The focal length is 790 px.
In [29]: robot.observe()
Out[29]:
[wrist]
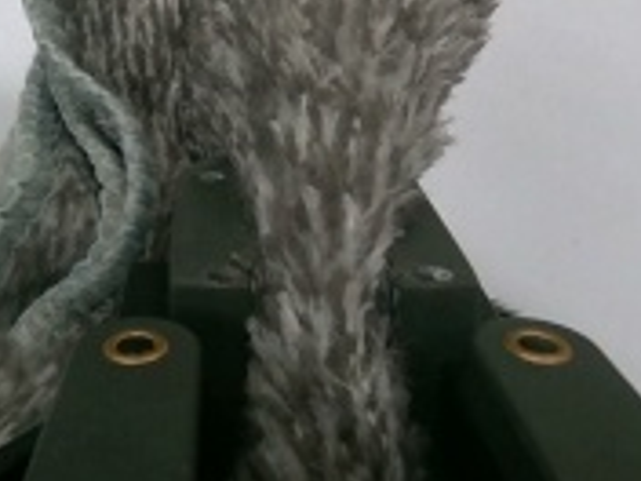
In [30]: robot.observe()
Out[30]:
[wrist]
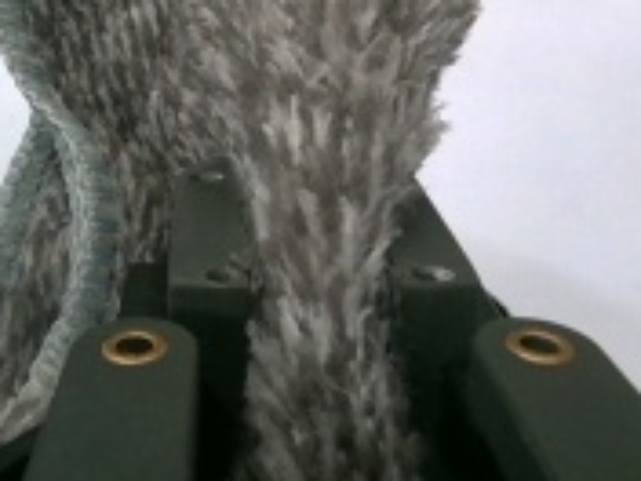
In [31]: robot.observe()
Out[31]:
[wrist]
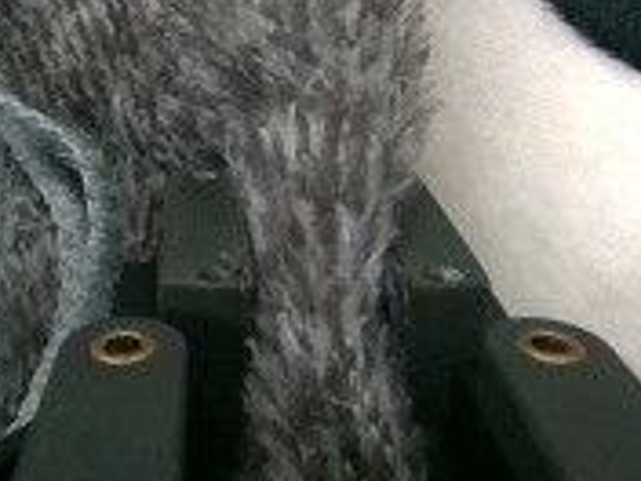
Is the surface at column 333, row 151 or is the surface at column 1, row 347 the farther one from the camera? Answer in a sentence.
Of the surface at column 333, row 151 and the surface at column 1, row 347, the one sitting further away is the surface at column 1, row 347.
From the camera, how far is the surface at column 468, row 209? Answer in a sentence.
The depth of the surface at column 468, row 209 is 10.9 centimeters.
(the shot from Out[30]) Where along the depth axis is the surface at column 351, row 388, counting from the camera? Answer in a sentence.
The z-distance from the camera to the surface at column 351, row 388 is 7.7 centimeters.
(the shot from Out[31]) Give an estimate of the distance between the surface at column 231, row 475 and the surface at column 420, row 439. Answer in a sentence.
The estimated distance from the surface at column 420, row 439 to the surface at column 231, row 475 is 1.9 centimeters.
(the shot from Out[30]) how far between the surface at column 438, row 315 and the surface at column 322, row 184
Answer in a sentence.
The distance of the surface at column 438, row 315 from the surface at column 322, row 184 is about 1.8 centimeters.
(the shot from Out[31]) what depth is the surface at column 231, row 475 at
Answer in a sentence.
From the lens, the surface at column 231, row 475 is about 7.9 centimeters away.
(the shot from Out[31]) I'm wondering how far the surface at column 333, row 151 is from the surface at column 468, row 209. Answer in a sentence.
The surface at column 468, row 209 and the surface at column 333, row 151 sit about 3.1 centimeters from each other.
